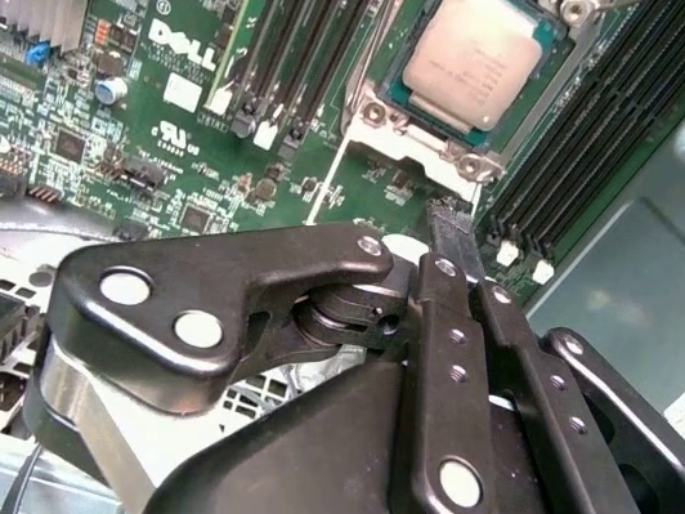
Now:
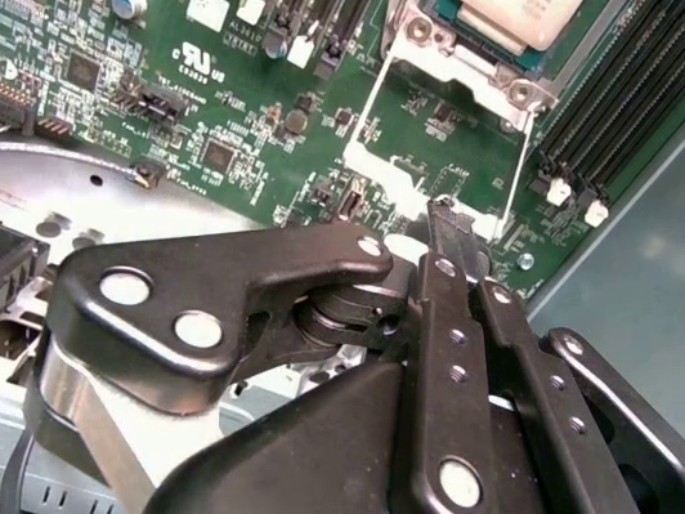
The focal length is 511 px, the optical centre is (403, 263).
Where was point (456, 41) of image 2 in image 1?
[409, 121]
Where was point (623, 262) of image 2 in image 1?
[568, 316]
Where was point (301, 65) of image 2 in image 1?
[266, 147]
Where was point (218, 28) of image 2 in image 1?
[192, 109]
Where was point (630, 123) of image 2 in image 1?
[573, 189]
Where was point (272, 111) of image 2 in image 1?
[243, 180]
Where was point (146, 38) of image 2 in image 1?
[127, 117]
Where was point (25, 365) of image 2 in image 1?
[17, 415]
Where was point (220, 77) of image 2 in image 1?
[195, 151]
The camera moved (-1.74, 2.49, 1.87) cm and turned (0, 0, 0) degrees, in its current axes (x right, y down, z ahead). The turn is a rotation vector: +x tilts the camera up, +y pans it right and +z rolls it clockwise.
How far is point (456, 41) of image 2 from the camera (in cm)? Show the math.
Same point in image 1: (409, 121)
Lens distortion: small
Without the rotation = (409, 121) rotated by (0, 0, 0) degrees = (409, 121)
Shift in y = 121 - 41 = 80 px
Pixels from centre = 121 - 263 = -142 px
Depth = (focal length * move down - pixels from centre * move ahead) / shift = (511 * 2.49 - (-142) * 1.87) / 80 = (1272.39 - (-265.54)) / 80 = 1537.93 / 80 = 19.2 cm
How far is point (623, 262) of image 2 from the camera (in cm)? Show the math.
Same point in image 1: (568, 316)
Lens distortion: small
Without the rotation = (568, 316) rotated by (0, 0, 0) degrees = (568, 316)
Shift in x = 568 - 623 = -55 px
Pixels from centre = 568 - 403 = 165 px
Depth = (focal length * move right - pixels from centre * move ahead) / shift = (511 * (-1.74) - 165 * 1.87) / (-55) = (-889.14 - 308.55) / (-55) = -1197.69 / (-55) = 21.8 cm
